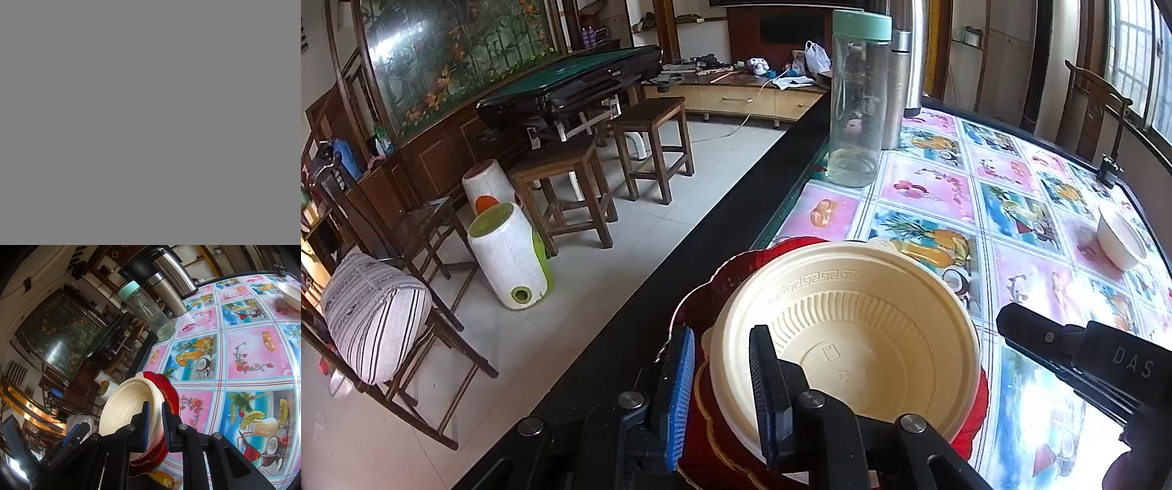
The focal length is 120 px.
- How long would a straight line from the fruit-print tablecloth at pixel (244, 350) to point (113, 416) be?
- ~0.272 m
- What is the distance between the camera and the fruit-print tablecloth at pixel (244, 350)?
- ~0.159 m
- Pick the farther one: point (155, 348) or point (130, 338).
- point (130, 338)
- From this vantage point, how far off is point (113, 416)?
- ~0.197 m
- Judging by depth only, is point (89, 341) nearer to the viewer than point (170, 422)?
- no
- Between point (82, 447) and point (155, 348), how far is it?
- ~0.339 m
